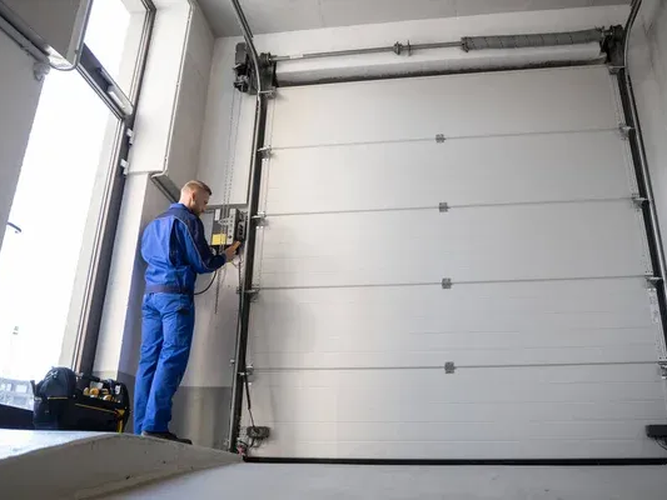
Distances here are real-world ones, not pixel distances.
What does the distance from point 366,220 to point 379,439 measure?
186 centimetres

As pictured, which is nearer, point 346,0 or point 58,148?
point 58,148

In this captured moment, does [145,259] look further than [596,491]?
Yes

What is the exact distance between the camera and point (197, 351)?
16.1 ft

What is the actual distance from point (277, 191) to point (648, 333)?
3.38 metres

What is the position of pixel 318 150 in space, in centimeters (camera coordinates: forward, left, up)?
(538, 14, 95)

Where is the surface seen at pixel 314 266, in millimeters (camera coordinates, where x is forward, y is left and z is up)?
(4991, 165, -149)

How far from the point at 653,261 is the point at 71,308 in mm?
4628

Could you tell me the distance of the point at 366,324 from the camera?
4732mm

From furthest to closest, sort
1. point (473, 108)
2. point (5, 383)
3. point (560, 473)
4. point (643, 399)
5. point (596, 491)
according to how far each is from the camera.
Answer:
point (473, 108), point (643, 399), point (5, 383), point (560, 473), point (596, 491)

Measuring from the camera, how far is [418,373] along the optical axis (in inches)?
178

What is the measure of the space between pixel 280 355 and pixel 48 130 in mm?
2443

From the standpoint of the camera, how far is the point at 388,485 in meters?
2.28

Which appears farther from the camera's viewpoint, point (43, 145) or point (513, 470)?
point (43, 145)

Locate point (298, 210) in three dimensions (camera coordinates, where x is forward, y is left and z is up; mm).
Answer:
(5198, 321, 363)

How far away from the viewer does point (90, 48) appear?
447 cm

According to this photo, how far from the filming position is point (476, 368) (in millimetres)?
4489

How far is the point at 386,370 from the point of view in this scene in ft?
15.0

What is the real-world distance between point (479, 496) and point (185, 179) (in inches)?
159

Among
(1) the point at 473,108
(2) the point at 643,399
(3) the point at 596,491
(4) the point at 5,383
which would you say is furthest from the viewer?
(1) the point at 473,108

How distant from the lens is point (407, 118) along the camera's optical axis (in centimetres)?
535

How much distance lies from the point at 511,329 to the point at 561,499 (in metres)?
2.60

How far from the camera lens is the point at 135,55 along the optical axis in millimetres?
5256
